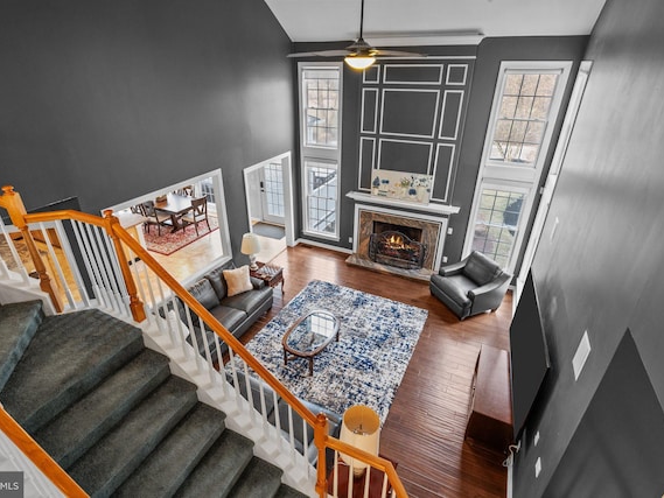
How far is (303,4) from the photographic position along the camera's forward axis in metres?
5.93

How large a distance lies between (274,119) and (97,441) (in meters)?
6.17

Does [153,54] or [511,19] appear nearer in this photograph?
[153,54]

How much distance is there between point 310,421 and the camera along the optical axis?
2282 mm

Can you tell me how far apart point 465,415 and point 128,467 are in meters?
3.85

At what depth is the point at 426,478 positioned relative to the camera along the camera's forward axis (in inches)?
153

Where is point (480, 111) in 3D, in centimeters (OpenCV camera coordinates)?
(249, -233, 631)

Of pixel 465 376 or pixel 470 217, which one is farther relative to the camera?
pixel 470 217

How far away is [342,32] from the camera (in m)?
6.46

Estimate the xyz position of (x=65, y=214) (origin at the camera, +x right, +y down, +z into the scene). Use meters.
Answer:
(-1.88, -0.25, 2.50)

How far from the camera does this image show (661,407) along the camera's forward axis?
1.57m

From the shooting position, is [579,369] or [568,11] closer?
[579,369]

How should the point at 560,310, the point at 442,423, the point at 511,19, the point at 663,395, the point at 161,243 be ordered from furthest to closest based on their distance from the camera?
the point at 161,243, the point at 511,19, the point at 442,423, the point at 560,310, the point at 663,395

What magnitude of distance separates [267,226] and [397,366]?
5535 mm

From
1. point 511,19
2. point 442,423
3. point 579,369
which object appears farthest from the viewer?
point 511,19

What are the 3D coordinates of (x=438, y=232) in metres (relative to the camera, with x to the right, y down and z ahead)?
(2.04, -0.32, 7.17)

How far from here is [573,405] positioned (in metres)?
2.53

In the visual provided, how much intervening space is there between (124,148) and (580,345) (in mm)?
5036

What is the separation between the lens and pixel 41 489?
149 centimetres

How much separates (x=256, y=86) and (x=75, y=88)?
3.24 meters

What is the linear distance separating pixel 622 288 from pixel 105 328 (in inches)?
136

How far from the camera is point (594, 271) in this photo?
2664 mm

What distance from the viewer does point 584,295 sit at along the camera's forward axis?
2.78m
